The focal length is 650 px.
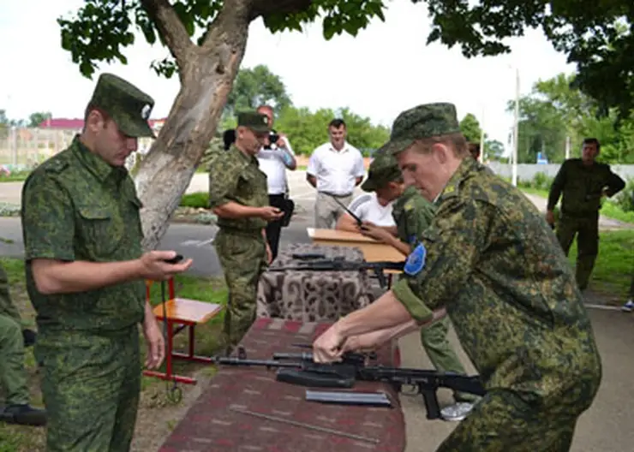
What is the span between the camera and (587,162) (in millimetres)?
8328

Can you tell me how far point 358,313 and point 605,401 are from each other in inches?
143

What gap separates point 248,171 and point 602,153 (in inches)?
1404

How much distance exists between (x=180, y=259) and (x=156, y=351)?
2.20 feet

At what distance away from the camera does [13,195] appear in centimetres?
2231

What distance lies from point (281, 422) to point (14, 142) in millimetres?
35009

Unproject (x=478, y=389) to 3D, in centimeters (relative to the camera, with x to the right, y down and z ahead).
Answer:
(59, 59, 235)

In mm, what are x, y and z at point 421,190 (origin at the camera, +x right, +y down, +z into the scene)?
(362, -123, 2227)

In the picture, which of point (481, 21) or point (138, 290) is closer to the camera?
point (138, 290)

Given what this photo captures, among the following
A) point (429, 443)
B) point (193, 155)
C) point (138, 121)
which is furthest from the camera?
point (193, 155)

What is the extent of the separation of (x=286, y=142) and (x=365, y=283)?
3.37m

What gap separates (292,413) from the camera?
8.21 feet

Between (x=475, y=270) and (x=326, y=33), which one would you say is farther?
(x=326, y=33)

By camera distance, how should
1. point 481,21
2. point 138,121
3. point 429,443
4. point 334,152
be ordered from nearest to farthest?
point 138,121 → point 429,443 → point 334,152 → point 481,21

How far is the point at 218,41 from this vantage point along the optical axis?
5.15 metres

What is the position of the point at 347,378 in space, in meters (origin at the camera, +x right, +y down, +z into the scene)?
(0.13, 0.64, 2.71)

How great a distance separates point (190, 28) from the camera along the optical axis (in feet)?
22.1

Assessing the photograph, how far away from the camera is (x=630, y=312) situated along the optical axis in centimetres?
762

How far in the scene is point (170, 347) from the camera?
16.0 feet

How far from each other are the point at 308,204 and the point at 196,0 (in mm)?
15906

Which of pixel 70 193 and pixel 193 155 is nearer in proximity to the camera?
pixel 70 193

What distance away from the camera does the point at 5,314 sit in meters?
4.47

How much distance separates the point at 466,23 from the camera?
32.2 feet
